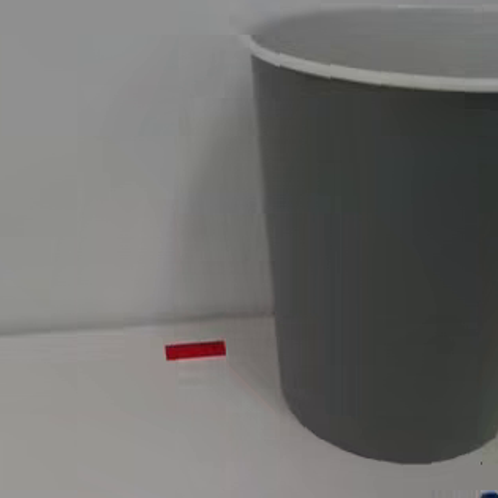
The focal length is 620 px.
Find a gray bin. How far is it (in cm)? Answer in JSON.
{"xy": [421, 261], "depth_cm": 29.0}
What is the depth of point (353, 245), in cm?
29.7
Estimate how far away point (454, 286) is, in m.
0.298
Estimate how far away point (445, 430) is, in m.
0.366
